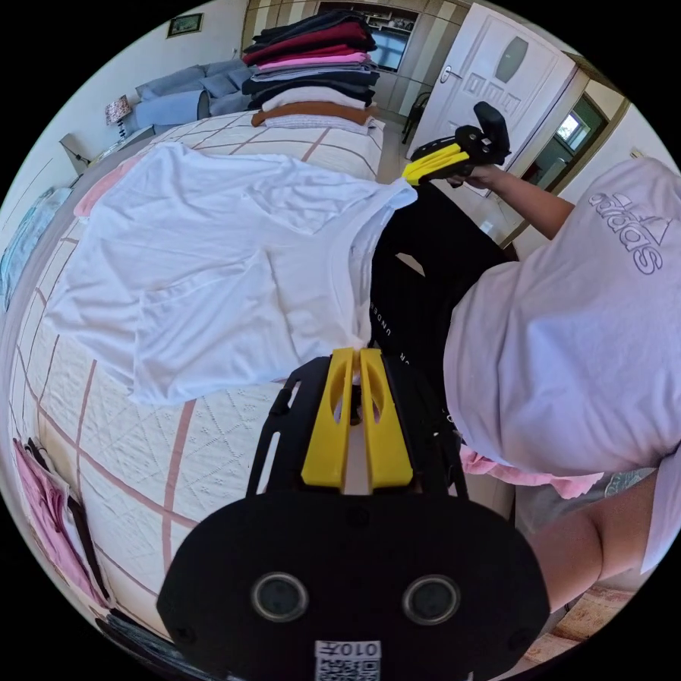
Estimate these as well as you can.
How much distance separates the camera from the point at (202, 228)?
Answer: The point at (202, 228) sits about 31.0cm away.
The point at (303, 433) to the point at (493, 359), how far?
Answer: 31.7cm or so.
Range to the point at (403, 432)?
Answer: It's 7.3cm away.
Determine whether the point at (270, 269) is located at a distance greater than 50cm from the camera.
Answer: no
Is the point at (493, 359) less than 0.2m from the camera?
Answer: no
